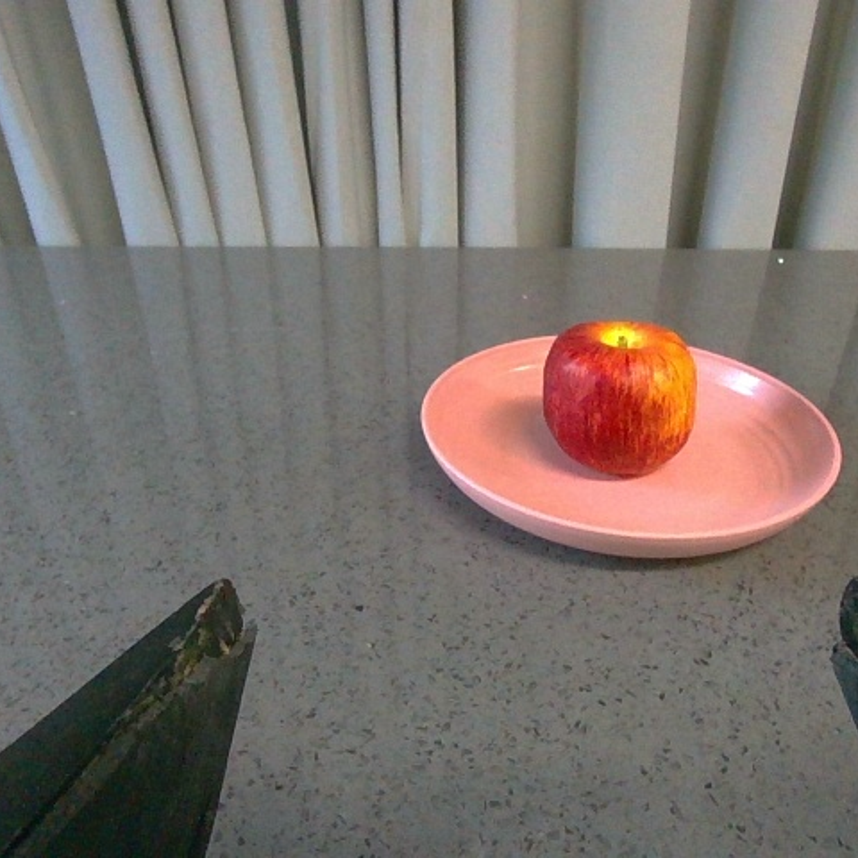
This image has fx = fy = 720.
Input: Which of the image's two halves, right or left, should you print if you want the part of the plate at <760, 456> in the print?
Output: Right
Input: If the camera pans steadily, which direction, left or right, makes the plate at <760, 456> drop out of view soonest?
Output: Left
